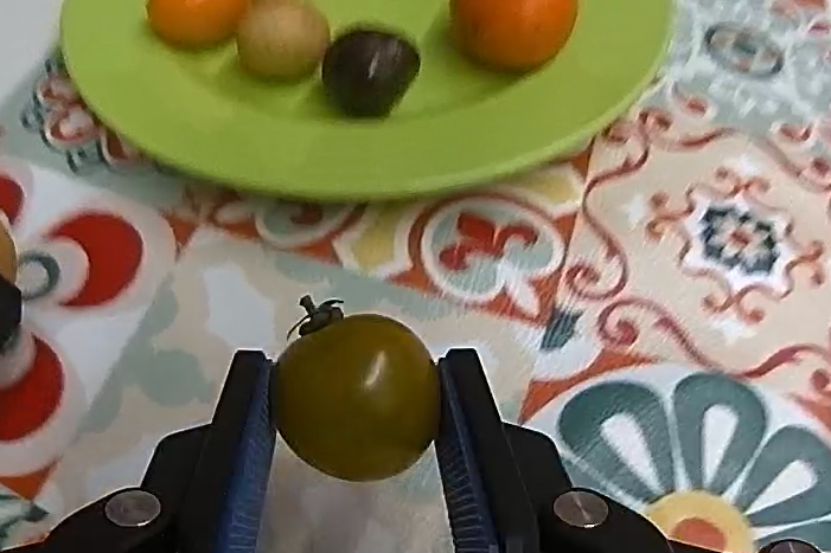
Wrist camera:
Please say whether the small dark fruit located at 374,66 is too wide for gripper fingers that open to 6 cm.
No.
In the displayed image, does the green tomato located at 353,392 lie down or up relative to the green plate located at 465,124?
down
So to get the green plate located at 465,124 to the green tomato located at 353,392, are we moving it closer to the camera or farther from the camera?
closer
